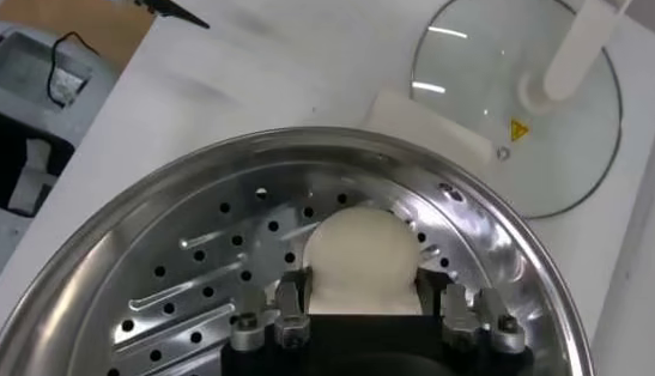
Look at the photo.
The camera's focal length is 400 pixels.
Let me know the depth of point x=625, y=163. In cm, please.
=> 47.9
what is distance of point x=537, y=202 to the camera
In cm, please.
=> 44.9
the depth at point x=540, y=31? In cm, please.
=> 48.0
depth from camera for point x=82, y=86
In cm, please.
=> 90.4
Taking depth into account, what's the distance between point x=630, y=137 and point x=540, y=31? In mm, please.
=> 177
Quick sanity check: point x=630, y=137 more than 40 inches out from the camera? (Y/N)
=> N.
